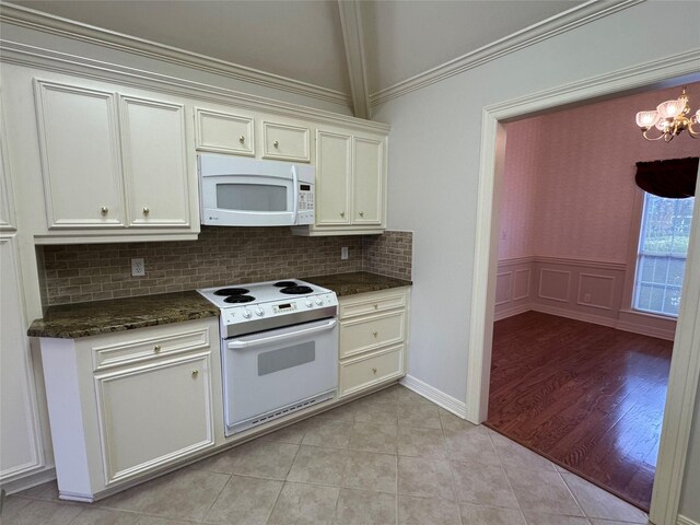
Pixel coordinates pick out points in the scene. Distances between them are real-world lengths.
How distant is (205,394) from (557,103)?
101 inches

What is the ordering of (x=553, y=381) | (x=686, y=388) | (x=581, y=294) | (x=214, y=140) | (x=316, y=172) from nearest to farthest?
(x=686, y=388)
(x=214, y=140)
(x=316, y=172)
(x=553, y=381)
(x=581, y=294)

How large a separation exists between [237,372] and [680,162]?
5.09 meters

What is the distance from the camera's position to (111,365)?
5.62 ft

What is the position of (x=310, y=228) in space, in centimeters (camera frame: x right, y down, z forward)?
(-30, -26, 258)

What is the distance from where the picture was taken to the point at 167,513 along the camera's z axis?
1.72 metres

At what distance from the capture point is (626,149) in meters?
4.38

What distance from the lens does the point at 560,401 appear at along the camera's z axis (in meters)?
2.74

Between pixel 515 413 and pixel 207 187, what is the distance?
2696 millimetres

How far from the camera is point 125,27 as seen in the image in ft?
6.64

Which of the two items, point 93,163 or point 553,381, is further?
point 553,381

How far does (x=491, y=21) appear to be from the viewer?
1994 mm

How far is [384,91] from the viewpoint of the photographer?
9.45ft

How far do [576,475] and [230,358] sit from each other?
2.11m

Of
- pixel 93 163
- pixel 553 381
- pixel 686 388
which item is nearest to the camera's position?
pixel 686 388

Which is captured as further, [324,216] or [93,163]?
[324,216]

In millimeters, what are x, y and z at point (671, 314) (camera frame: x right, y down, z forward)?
(3917, 634, 4207)

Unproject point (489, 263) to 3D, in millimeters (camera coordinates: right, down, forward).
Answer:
(937, 4, 2316)

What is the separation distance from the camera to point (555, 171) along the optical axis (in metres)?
5.05

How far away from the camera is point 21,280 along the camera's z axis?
5.60 ft

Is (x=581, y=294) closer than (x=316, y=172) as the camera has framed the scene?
No

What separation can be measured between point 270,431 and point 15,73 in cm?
241

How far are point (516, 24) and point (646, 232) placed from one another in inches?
151
